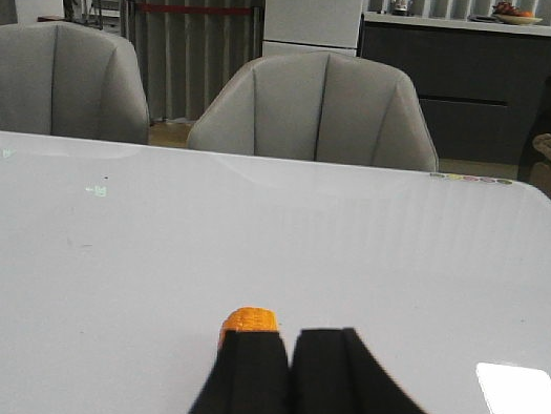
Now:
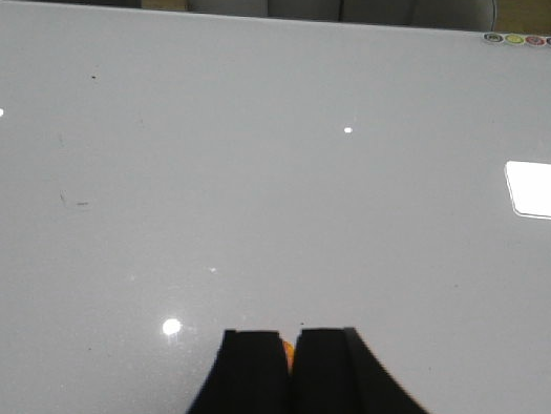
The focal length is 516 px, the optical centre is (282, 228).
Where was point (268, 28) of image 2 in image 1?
[254, 160]
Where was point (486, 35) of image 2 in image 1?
[431, 173]
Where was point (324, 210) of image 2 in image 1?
[301, 259]
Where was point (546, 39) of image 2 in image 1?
[479, 178]
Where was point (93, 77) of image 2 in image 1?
[106, 177]
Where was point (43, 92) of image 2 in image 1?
[61, 183]
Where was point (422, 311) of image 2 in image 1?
[388, 323]
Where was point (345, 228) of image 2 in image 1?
[319, 270]
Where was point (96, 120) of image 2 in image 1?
[105, 200]
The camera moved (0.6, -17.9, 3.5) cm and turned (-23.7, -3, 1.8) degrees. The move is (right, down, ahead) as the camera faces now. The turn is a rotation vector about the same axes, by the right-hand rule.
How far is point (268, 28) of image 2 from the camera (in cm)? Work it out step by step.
Same point in image 1: (254, 160)
Lens distortion: small
Without the rotation = (254, 160) rotated by (23.7, 3, -1.8) degrees = (273, -84)
Disparity in y = -84 - 28 = -112 px
Pixels from centre = -84 - 228 = -312 px
Depth = (focal length · move down - pixels from centre · move ahead) / disparity = (516 · (-17.9) - (-312) · 3.5) / (-112) = (-9236.4 - (-1092)) / (-112) = -8144.4 / (-112) = 72.7 cm
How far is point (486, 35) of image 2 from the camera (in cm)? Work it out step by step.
Same point in image 1: (431, 173)
Lens distortion: small
Without the rotation = (431, 173) rotated by (23.7, 3, -1.8) degrees = (480, -77)
Disparity in y = -77 - 35 = -112 px
Pixels from centre = -77 - 228 = -305 px
Depth = (focal length · move down - pixels from centre · move ahead) / disparity = (516 · (-17.9) - (-305) · 3.5) / (-112) = (-9236.4 - (-1067.5)) / (-112) = -8168.9 / (-112) = 72.9 cm
